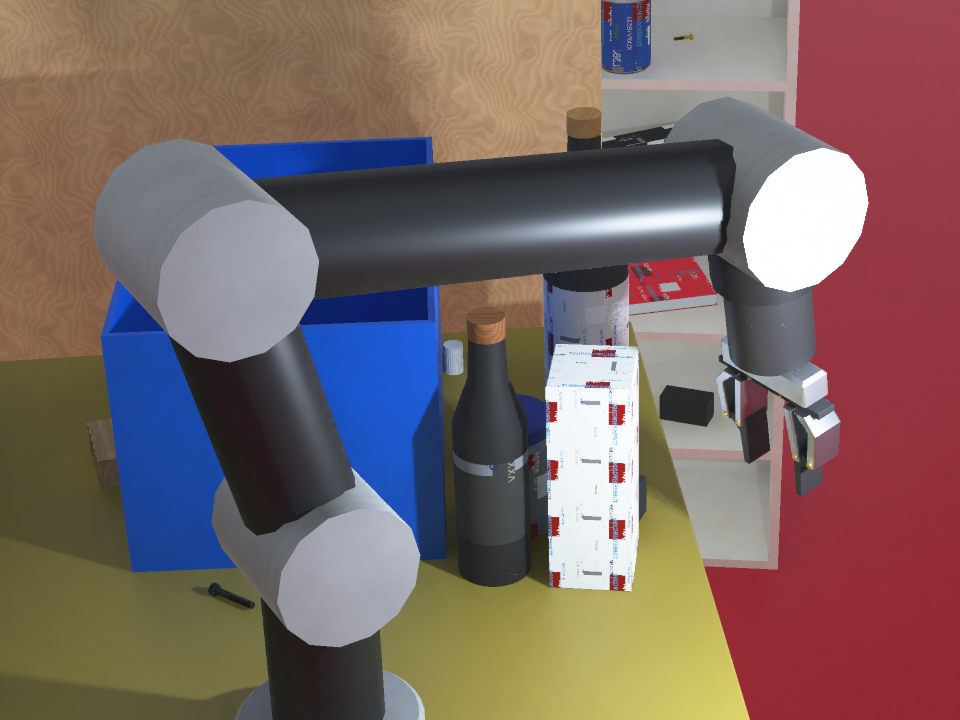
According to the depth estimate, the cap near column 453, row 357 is 2.03 m from the camera.
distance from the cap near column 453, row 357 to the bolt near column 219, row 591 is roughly 0.41 m
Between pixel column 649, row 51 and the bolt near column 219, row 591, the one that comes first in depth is the bolt near column 219, row 591.
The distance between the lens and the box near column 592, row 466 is 1.65 m.
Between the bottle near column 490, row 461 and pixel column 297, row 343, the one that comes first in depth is pixel column 297, row 343.
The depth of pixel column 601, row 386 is 1.62 m.
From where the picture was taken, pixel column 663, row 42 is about 3.10 m away.
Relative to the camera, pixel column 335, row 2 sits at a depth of 2.27 m.
